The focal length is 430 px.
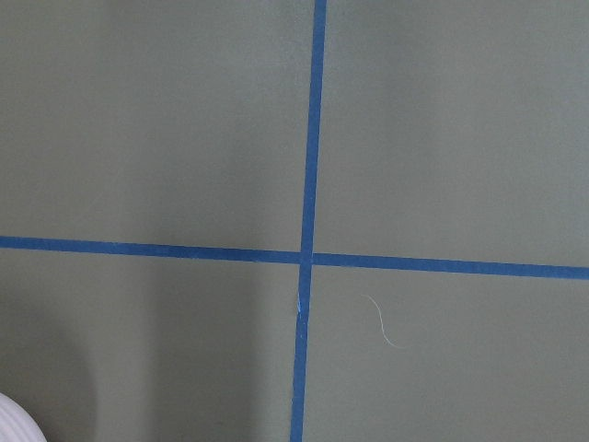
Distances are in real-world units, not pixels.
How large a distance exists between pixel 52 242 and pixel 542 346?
0.42 m

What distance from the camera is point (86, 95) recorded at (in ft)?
1.20

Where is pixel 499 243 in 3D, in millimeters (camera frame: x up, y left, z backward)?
(-20, -168, -352)

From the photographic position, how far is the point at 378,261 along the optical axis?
35.3cm

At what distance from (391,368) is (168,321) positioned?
0.19 meters

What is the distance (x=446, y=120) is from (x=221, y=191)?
0.653 ft

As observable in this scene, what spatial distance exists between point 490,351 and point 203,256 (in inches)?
9.80

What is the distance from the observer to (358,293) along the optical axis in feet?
1.16

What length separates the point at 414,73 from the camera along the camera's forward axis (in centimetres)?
36.1

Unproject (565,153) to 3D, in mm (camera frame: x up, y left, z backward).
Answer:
(55, -225, -354)

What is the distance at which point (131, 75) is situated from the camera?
0.37 m

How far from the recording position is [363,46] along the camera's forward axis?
363 millimetres

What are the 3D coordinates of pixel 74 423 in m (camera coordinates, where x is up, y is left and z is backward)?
(-0.169, 0.184, -0.351)

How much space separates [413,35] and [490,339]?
262 mm

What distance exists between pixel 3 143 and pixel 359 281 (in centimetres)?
32.7

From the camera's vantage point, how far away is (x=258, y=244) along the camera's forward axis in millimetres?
357

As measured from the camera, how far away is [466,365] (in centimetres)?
34.7

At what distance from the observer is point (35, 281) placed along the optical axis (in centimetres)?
35.9
